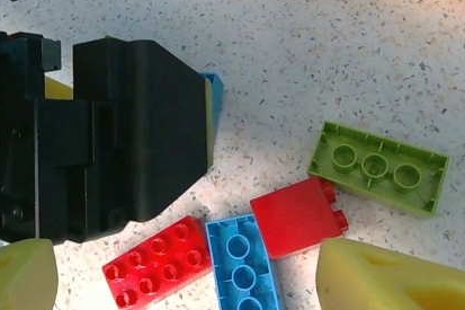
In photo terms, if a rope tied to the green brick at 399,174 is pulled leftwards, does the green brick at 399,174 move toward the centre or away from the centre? toward the centre
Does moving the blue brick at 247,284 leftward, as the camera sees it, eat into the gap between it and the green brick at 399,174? no
